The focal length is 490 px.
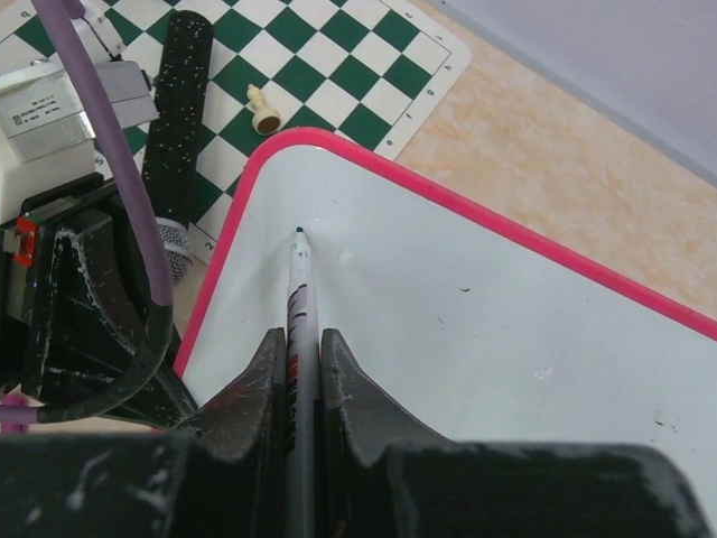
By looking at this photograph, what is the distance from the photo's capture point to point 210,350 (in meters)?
0.22

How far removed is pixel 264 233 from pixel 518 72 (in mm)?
408

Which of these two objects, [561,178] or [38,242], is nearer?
[38,242]

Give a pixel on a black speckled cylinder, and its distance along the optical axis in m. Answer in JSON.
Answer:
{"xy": [182, 101], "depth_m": 0.371}

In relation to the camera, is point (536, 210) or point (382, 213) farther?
point (536, 210)

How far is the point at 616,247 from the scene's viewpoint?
0.47 meters

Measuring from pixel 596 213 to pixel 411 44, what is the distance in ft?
0.79

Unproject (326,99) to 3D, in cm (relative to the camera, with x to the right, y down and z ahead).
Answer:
(-3.0, -15.3, 43.5)

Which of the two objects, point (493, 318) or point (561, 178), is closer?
point (493, 318)

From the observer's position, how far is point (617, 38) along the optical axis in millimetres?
467

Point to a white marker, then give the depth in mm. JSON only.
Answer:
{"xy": [300, 281], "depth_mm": 165}

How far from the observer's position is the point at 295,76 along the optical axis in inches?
17.07

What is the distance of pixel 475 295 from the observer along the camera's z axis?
197 mm

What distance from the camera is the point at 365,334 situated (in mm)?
211

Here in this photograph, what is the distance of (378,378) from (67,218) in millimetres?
146

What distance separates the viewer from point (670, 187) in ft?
1.66

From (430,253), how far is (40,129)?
151 mm

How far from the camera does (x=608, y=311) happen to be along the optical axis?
0.19 m

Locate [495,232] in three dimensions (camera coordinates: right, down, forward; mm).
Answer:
(51, -14, 187)
